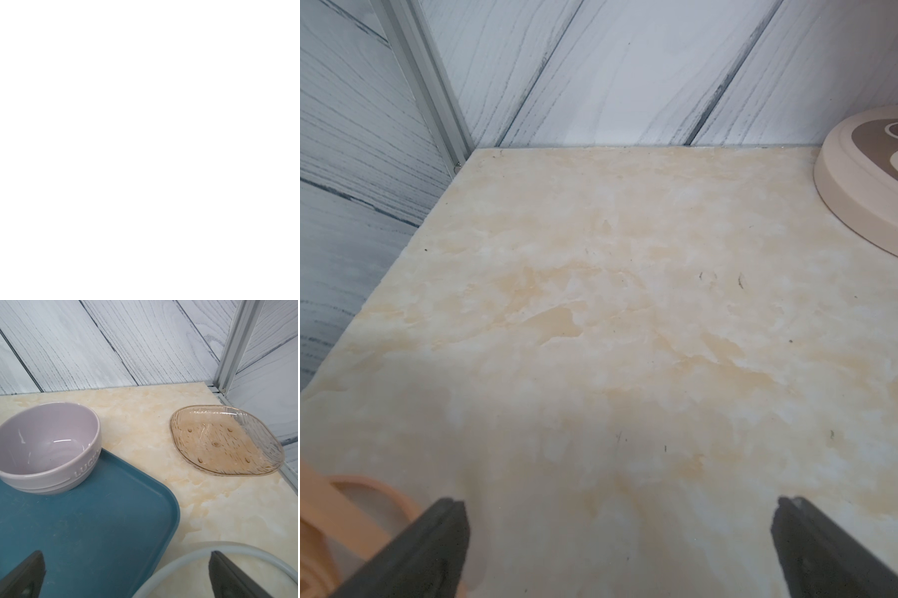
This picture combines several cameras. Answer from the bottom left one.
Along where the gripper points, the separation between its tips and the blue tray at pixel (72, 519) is 6.5 centimetres.
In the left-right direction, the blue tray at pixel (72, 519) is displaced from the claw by 5.9 centimetres to the left.
